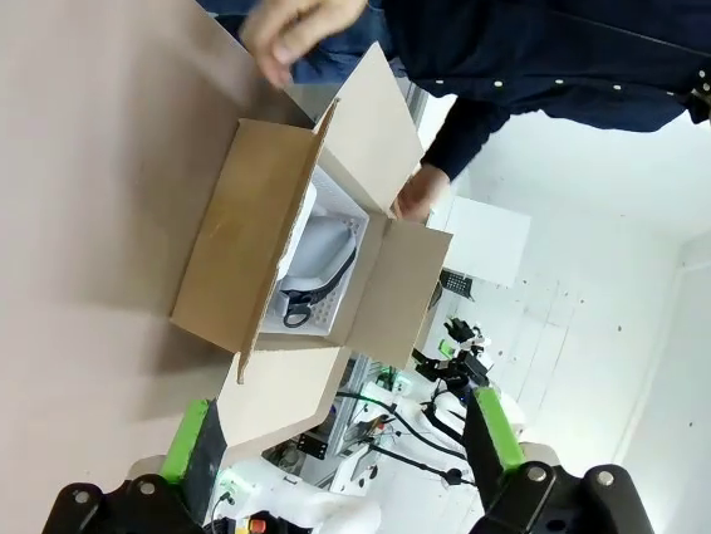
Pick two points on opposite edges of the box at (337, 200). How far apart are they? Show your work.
Actual span: about 40.2 cm
Edges: (281, 361), (386, 61)
Span in pixels = sqrt((386 - 281)^2 + (361 - 61)^2) = 318 px
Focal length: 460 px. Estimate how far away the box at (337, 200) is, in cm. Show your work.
Distance from the camera = focal length * actual span / span in pixels = 460 * 40.2 / 318 = 58.2 cm
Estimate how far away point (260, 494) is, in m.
0.995
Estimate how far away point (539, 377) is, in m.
3.106
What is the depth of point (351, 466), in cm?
216.7
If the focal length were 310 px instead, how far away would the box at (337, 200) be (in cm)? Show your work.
Distance from the camera = focal length * actual span / span in pixels = 310 * 40.2 / 318 = 39.2 cm
